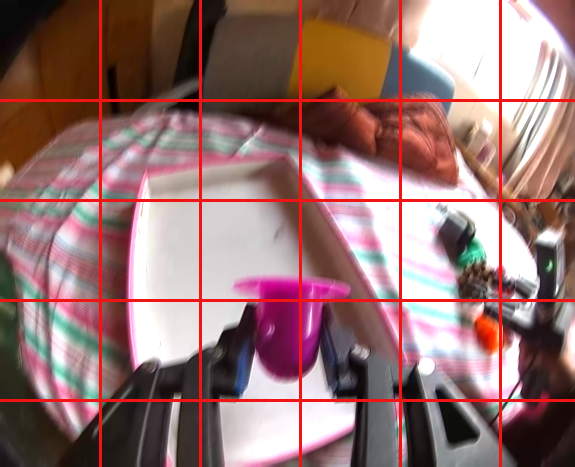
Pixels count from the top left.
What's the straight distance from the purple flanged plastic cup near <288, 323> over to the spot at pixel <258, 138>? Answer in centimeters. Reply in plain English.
About 34.6 centimeters, straight-line.
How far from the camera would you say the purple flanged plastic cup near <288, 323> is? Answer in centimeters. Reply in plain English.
8.6 centimeters.
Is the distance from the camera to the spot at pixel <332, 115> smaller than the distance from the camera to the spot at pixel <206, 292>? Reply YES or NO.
NO
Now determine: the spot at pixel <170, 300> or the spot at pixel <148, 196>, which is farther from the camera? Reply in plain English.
The spot at pixel <148, 196> is deeper.
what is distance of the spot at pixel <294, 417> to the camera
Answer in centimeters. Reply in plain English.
It's roughly 13.1 centimeters from the lens.
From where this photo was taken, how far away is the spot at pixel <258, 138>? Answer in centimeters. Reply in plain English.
Estimated at 34.5 centimeters.
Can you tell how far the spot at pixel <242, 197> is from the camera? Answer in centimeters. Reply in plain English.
It's about 25.2 centimeters away.
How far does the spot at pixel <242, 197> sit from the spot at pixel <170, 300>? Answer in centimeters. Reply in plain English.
Around 14.3 centimeters.
